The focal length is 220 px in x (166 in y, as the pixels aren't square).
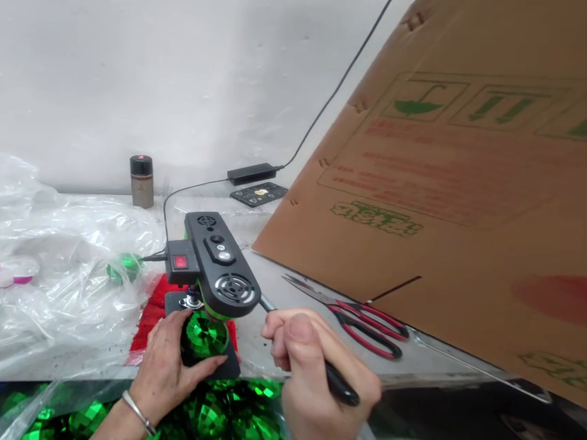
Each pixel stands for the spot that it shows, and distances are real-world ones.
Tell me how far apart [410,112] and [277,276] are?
409 millimetres

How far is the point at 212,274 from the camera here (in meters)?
0.201

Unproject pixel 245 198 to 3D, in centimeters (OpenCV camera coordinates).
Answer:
(-9.8, -6.5, 52.4)

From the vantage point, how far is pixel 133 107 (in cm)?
44.7

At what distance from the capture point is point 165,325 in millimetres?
273

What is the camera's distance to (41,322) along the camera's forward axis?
0.622 feet

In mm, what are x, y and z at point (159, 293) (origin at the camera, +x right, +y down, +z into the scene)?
(-226, 188, 359)

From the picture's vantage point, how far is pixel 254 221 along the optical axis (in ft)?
1.765

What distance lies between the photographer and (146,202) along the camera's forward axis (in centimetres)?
53.8

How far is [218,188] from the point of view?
1.835 feet

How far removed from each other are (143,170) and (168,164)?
0.144m

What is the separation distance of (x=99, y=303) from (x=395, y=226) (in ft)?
1.676

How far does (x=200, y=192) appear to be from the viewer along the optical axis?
51.4 cm

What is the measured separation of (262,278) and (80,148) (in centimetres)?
67.6

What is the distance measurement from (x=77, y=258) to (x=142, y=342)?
10.23 inches

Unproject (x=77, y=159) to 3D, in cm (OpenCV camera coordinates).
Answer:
(-59.4, -24.5, 44.3)

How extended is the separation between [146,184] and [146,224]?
8.51 inches

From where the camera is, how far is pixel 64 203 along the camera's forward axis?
0.382 m
